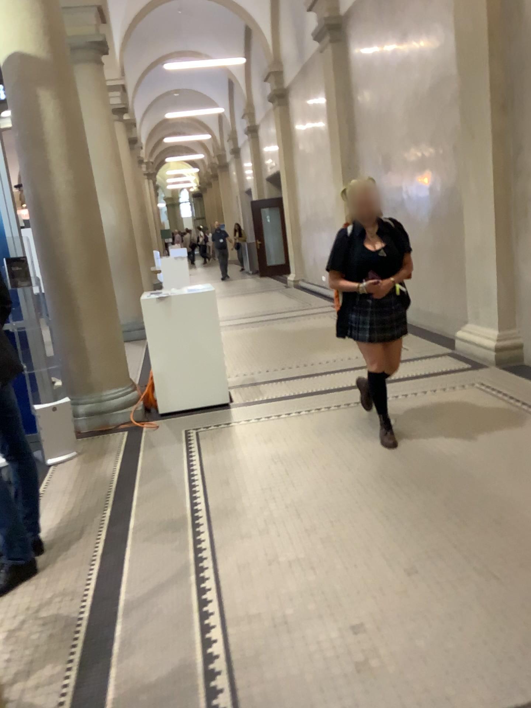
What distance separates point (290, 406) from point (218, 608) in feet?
8.27

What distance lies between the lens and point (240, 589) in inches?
95.0

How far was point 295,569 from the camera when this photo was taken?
2.50 metres

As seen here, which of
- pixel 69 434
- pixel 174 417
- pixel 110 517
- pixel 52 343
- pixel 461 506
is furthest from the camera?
pixel 174 417

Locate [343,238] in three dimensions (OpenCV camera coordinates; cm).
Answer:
(48, -71, 365)

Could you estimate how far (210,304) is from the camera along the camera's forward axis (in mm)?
4781

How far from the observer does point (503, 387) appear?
180 inches

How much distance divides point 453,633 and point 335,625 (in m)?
0.42

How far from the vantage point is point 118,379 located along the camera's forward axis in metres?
4.91

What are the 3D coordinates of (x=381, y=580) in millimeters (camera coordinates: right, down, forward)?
(465, 925, 2361)

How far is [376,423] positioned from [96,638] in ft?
8.14

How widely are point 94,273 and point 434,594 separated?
3.56 meters

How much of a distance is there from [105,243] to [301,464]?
2518mm

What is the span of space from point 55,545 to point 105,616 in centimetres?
74

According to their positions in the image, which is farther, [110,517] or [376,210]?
[376,210]

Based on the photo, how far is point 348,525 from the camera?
2.80m

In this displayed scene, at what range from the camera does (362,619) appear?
216 cm

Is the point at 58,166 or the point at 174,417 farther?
the point at 174,417

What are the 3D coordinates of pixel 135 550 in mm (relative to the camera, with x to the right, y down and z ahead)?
(-628, 951, 2799)

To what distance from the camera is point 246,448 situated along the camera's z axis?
13.1 feet

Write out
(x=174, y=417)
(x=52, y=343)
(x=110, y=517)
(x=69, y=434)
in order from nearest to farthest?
(x=110, y=517)
(x=69, y=434)
(x=52, y=343)
(x=174, y=417)

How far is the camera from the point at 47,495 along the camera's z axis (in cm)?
353

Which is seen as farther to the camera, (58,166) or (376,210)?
(58,166)
